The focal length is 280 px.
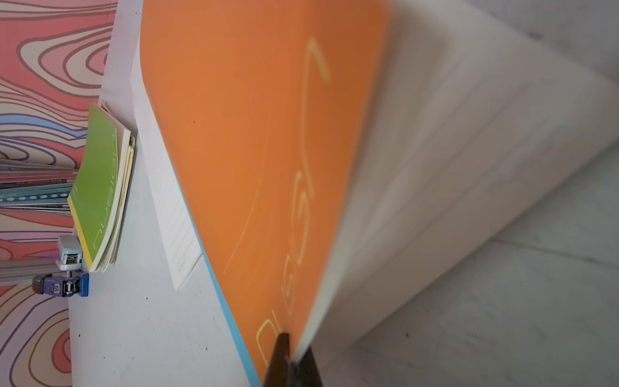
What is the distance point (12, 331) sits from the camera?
513mm

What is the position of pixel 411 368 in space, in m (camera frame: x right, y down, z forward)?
(0.030, 0.048, 0.085)

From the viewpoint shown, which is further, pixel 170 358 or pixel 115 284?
pixel 115 284

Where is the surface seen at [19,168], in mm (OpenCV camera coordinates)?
(-500, -41, 449)

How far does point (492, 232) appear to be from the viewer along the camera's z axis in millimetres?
74

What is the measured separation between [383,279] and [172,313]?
17.2 cm

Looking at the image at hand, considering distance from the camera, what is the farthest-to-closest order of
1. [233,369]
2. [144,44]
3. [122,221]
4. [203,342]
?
1. [122,221]
2. [144,44]
3. [203,342]
4. [233,369]

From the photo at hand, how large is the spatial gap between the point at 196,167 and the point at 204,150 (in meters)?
0.02

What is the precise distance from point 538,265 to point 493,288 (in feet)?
0.04

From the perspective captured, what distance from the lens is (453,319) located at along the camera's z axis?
0.258 feet

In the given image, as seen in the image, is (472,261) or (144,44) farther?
(144,44)

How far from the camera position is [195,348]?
0.17 m

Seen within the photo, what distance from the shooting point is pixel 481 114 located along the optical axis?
0.08 metres

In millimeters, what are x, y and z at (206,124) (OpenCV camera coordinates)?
(-61, -39, 164)

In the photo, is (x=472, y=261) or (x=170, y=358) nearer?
(x=472, y=261)

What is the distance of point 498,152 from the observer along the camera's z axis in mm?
73

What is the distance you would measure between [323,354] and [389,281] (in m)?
0.04

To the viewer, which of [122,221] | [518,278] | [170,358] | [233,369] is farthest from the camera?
[122,221]

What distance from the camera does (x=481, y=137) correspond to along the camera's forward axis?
75mm

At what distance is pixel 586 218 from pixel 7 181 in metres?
0.67

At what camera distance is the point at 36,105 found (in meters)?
0.44

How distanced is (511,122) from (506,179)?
1.3 cm

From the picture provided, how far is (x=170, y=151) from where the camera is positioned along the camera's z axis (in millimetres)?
211
